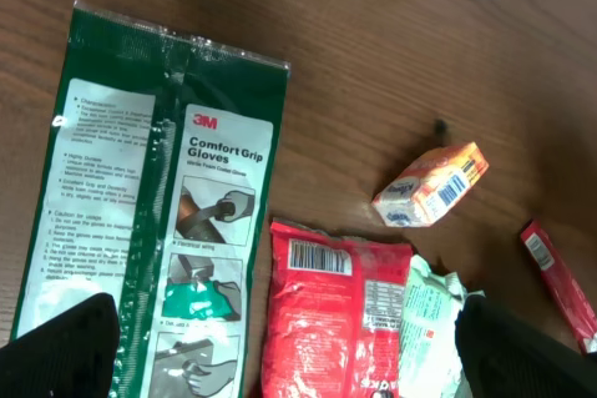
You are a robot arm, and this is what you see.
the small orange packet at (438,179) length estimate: 9 cm
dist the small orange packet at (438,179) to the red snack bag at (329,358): 14 cm
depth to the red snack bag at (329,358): 26 cm
